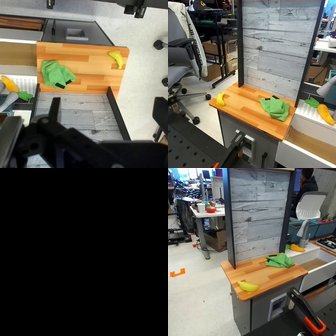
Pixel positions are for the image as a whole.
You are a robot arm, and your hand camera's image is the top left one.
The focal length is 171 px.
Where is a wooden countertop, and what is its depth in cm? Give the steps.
Pixel: (98, 60)
Edges: (37, 67), (123, 73)
Size in pixels = √((123 − 37)² + (73 − 67)²) = 86 px
True size ≈ 38.2 cm
Depth = focal length × true size / size in pixels = 171 × 38.2 / 86 = 76.0 cm
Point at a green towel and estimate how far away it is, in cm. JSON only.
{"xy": [56, 74], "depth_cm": 70.7}
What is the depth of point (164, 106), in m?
0.14
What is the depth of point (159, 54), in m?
1.35
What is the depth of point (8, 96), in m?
0.68
